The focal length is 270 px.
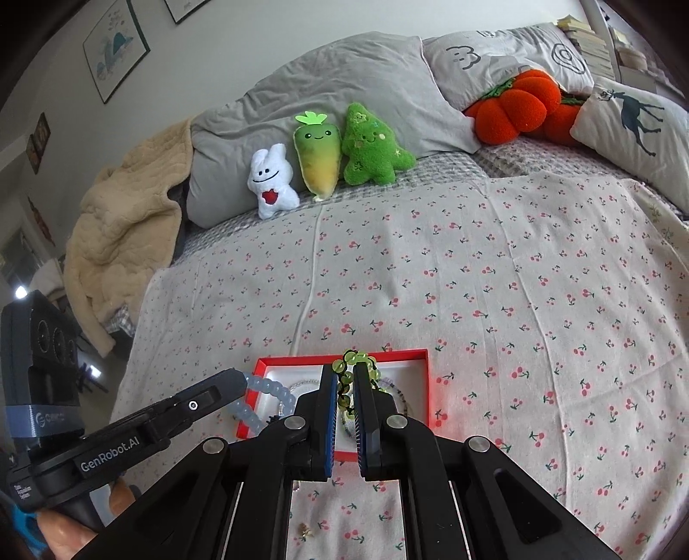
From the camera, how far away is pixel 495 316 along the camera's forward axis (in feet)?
0.87

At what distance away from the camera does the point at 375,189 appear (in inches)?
20.57

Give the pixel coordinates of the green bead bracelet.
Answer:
(357, 359)

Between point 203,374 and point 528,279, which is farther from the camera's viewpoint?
point 203,374

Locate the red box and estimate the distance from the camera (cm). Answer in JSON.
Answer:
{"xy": [424, 382], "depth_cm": 21.2}

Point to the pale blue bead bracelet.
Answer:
(262, 387)

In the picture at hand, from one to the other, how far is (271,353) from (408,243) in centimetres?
24.2

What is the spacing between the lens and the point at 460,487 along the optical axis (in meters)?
0.06

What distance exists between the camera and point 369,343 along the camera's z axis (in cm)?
29.3

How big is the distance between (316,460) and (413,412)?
6.36 inches

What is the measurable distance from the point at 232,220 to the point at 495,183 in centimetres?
72.0

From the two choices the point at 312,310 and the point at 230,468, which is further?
the point at 312,310

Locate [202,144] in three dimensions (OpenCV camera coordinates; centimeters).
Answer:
(-48.0, -52.9, 67.4)

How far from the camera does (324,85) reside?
53.3cm

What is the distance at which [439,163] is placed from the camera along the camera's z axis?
556 millimetres

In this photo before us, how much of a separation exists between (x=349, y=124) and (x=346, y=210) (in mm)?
238

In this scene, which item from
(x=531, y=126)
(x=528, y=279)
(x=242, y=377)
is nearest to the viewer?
(x=242, y=377)

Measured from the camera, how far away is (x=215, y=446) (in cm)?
6.3

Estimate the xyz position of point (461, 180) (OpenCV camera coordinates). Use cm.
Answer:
(22.7, -24.1, 44.6)

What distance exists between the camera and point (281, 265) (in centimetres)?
43.7
